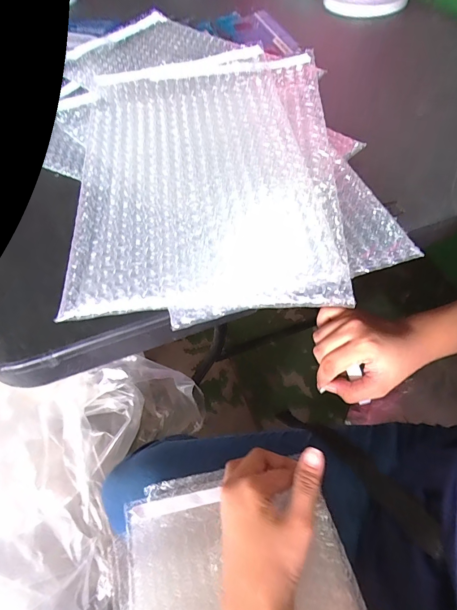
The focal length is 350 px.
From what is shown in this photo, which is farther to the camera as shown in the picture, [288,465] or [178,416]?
[178,416]

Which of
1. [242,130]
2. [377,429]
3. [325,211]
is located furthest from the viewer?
[377,429]

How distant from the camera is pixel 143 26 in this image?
481 millimetres

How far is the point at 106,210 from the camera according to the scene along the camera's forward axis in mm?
273

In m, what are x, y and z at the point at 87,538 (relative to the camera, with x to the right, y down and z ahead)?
(-0.211, 0.349, 0.521)

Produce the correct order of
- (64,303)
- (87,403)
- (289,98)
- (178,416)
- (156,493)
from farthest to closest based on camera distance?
(178,416), (87,403), (156,493), (289,98), (64,303)

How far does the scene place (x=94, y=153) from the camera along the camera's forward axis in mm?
316

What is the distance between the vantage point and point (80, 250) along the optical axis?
254mm

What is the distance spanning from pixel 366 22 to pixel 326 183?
0.479m

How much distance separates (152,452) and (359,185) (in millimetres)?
388

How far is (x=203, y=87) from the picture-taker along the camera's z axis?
1.164 feet

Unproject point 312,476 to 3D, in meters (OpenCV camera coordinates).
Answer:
(0.067, 0.136, 0.276)

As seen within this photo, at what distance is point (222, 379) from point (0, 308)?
762 mm

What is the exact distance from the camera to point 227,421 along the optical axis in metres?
0.953

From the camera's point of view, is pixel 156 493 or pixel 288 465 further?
pixel 156 493

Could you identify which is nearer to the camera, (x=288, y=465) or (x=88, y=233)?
(x=88, y=233)

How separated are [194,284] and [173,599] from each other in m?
0.266

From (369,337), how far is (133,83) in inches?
13.95

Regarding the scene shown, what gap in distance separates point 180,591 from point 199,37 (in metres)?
0.610

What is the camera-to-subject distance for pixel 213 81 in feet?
1.175

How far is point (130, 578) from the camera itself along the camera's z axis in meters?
0.306

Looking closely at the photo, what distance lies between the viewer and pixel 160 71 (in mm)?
373

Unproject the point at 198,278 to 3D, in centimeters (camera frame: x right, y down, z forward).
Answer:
(-2.0, -1.7, 23.0)
